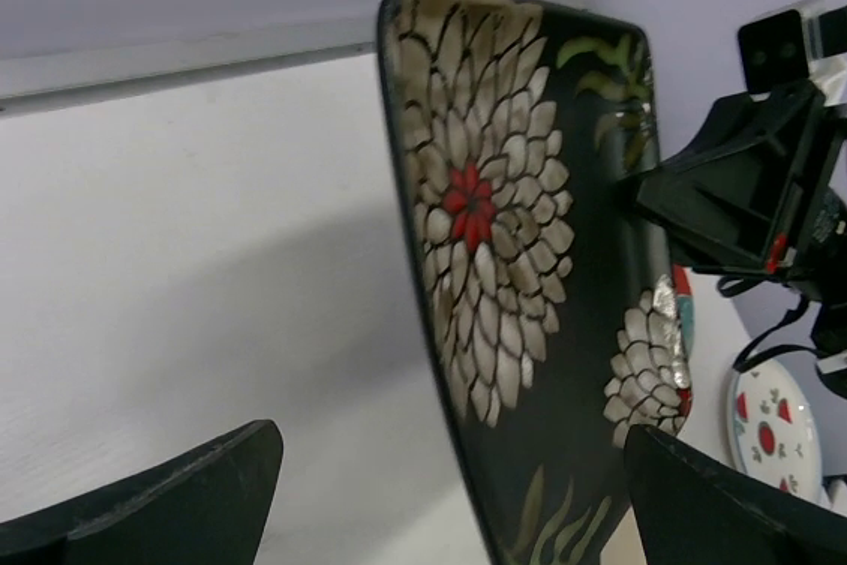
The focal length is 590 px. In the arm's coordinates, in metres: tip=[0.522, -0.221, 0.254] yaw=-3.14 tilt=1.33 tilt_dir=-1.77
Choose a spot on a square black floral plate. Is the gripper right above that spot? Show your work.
Square black floral plate: pixel (520, 119)
Going straight down, the gripper lands at: (206, 515)
Gap right in the picture: about 0.027 m
Gap up in the picture: about 0.120 m
Picture right, in the arm's axes = (cos(yaw), sin(yaw)) = (cos(-3.14), sin(-3.14)) = (-1.000, -0.002)
Picture up, in the arm's axes = (-sin(yaw), cos(yaw)) = (0.002, -1.000)
Move = gap right * picture right + gap up * picture up = 0.027 * (-1.000, -0.002) + 0.120 * (0.002, -1.000) = (-0.027, -0.120) m
Goal = tip + move = (0.522, -0.221) + (-0.027, -0.120) = (0.495, -0.341) m
Distance to move = sqrt((-0.027)^2 + (-0.120)^2) = 0.123 m
Lined up (within 0.02 m)? 0.123 >= 0.02, so no
